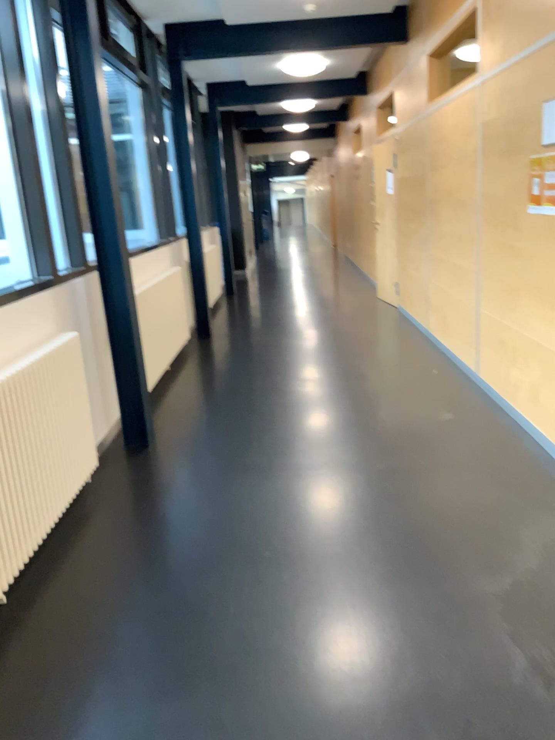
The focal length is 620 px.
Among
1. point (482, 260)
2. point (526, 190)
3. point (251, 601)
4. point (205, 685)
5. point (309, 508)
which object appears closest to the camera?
point (205, 685)

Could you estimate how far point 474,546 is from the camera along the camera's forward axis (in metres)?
2.52

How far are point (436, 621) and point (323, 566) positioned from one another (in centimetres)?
52

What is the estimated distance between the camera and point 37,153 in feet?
10.6

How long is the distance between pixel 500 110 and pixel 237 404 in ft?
8.47

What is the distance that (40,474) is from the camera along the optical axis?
2598 mm

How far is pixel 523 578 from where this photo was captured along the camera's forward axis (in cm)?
231

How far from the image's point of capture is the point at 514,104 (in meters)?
3.46

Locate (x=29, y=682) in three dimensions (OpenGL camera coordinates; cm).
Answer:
(-78, -101, -194)

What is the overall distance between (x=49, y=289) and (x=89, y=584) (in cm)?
142

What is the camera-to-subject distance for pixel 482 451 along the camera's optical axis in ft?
11.4

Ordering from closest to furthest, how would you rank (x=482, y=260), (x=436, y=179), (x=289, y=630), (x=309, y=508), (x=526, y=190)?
1. (x=289, y=630)
2. (x=309, y=508)
3. (x=526, y=190)
4. (x=482, y=260)
5. (x=436, y=179)

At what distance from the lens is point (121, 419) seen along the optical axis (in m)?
3.82

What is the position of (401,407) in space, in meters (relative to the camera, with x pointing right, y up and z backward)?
(0.84, -0.31, -4.12)

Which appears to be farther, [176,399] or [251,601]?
[176,399]

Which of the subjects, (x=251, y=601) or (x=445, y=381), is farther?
(x=445, y=381)

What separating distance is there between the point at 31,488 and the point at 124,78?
2.33 meters

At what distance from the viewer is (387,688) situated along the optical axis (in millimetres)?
1824

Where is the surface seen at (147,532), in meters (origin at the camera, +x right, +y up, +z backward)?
(-0.59, -0.77, -2.82)

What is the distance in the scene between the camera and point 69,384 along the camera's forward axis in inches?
119

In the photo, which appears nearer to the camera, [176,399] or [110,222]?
[110,222]

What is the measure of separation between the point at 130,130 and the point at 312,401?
2104 mm

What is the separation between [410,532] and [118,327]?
2067mm
